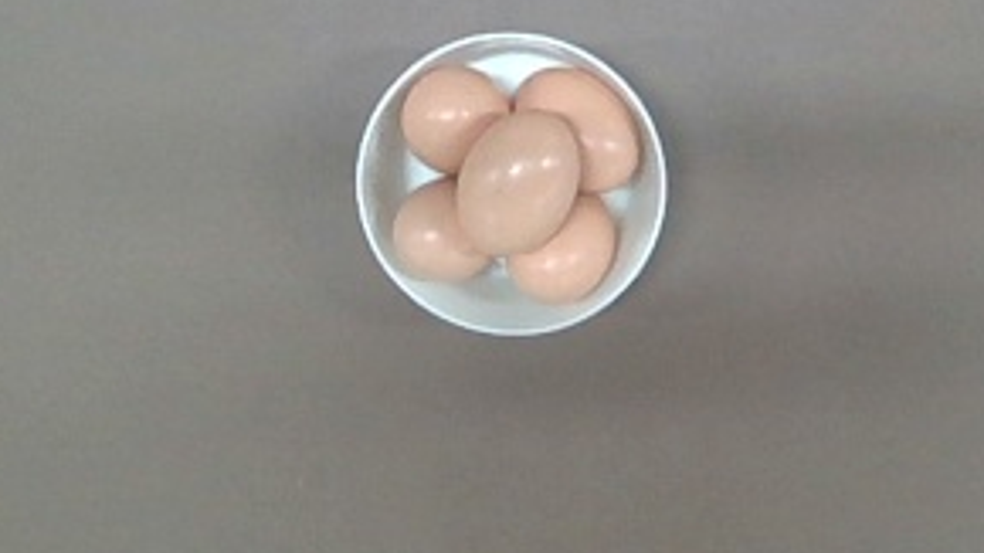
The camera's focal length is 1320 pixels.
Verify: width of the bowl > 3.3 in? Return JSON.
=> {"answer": true}
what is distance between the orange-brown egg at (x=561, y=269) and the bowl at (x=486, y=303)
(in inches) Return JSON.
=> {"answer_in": 1.4}
